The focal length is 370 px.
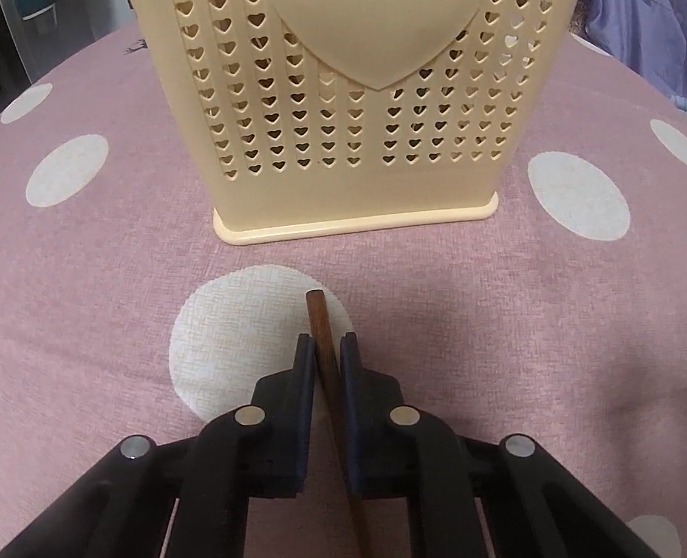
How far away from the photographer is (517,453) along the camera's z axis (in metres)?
0.068

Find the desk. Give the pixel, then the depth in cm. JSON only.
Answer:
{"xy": [23, 305], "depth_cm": 13.6}

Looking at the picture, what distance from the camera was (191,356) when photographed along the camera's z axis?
12.9 cm

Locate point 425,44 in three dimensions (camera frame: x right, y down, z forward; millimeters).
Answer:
(24, -65, 87)

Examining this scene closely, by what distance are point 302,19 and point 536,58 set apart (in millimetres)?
75

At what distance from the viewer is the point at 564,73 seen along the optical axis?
257mm

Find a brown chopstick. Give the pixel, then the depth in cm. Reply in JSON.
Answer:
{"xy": [321, 329], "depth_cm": 13.2}

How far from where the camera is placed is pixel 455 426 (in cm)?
11.7

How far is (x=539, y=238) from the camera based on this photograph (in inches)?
6.22

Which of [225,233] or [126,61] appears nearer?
[225,233]

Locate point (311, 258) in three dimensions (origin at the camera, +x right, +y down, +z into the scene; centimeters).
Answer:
(-1.3, -0.8, 15.2)

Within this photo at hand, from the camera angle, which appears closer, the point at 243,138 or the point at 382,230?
the point at 243,138

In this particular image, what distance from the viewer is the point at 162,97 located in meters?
0.224

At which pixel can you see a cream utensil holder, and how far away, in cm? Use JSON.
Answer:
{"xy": [358, 44], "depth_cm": 8.5}

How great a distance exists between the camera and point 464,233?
159mm

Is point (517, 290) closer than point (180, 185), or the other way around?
point (517, 290)

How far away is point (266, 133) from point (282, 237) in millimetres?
51

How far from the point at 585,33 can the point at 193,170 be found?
2.395 ft

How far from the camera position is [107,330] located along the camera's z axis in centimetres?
13.3

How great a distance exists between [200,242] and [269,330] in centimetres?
5.4
